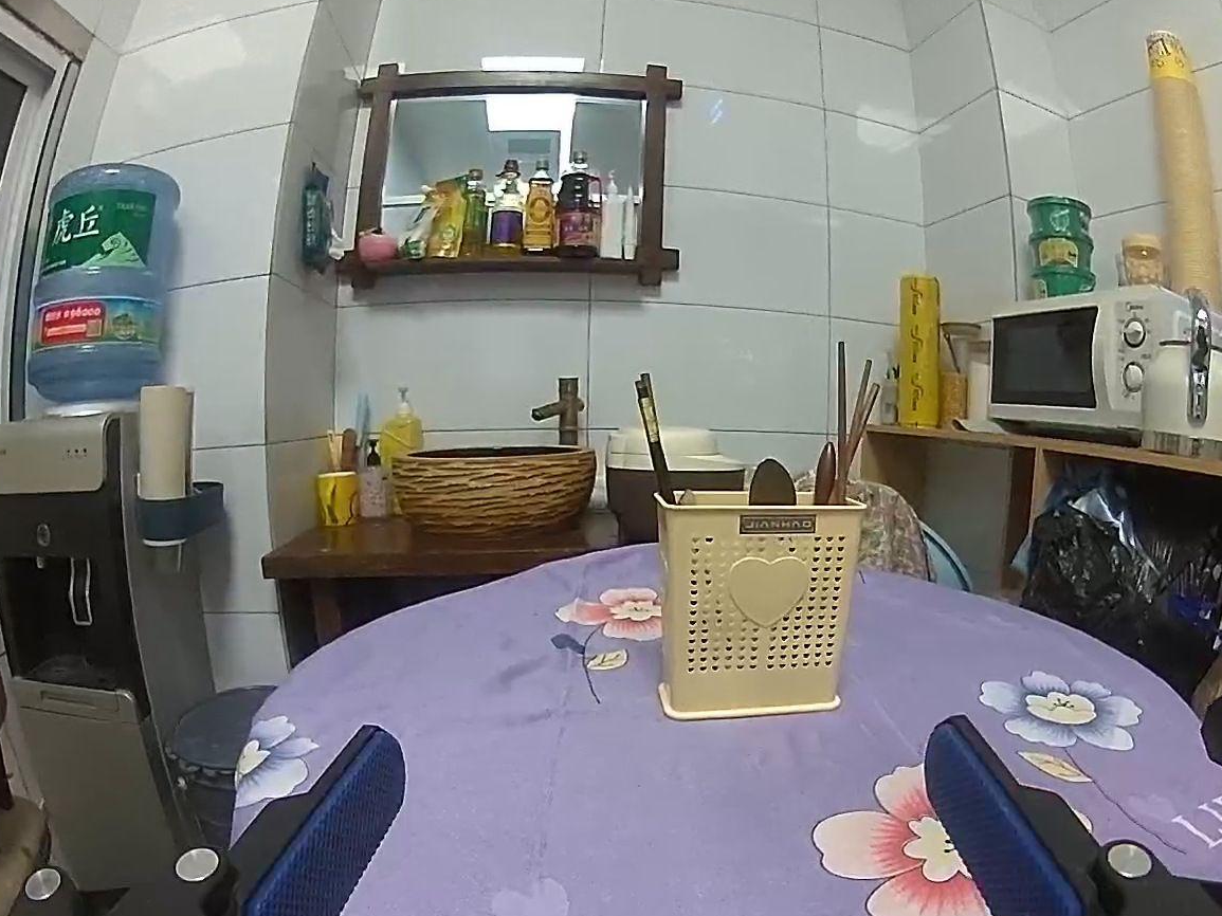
Where, right or left, would the yellow cup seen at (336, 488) be in a top-bottom flipped copy of the picture?
=> Left
Which way should the camera pan to bring the microwave seen at (1072, 359) to the middle of the frame: left or right?
=> Right
